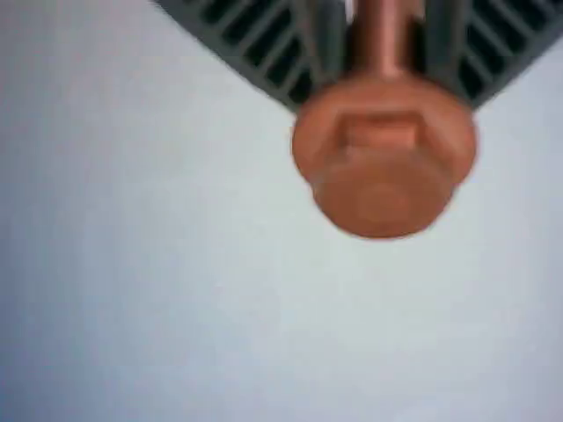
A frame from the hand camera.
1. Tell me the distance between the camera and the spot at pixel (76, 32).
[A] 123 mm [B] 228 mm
B
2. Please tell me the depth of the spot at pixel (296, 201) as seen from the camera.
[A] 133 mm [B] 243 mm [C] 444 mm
B
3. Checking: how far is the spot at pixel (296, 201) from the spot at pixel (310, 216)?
12 mm.
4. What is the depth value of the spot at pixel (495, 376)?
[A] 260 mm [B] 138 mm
A
